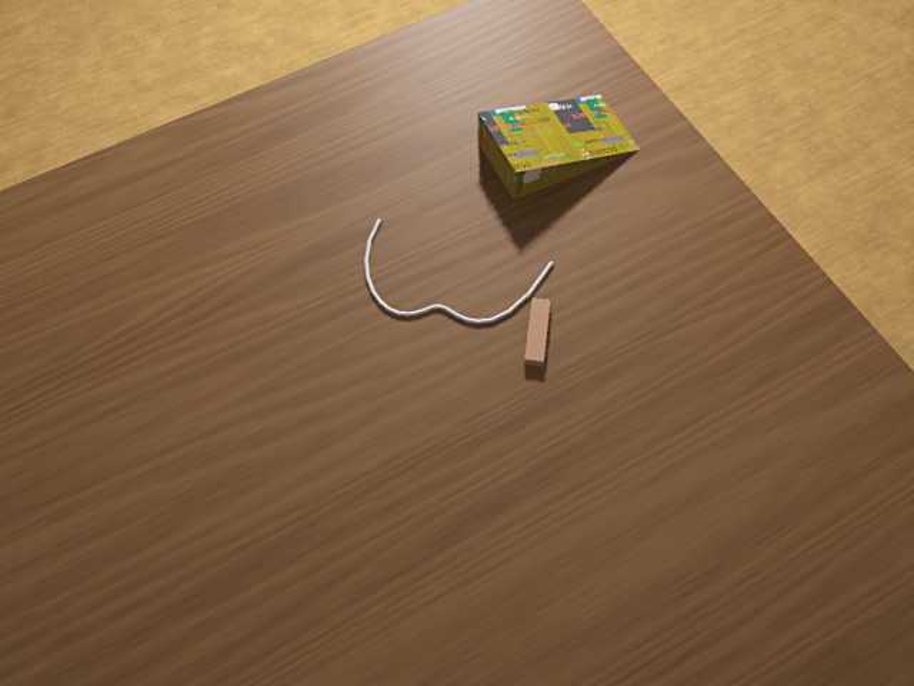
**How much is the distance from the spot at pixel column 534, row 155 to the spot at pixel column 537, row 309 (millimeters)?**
196 mm

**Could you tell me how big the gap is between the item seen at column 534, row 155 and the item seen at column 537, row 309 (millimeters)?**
145 mm

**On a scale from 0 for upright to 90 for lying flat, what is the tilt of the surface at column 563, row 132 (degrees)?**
73°

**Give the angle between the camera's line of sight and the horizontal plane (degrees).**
63°

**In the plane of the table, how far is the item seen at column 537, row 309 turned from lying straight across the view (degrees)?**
82°

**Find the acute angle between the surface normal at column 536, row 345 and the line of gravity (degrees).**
0°

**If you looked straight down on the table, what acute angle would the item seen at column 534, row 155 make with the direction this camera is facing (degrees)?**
67°

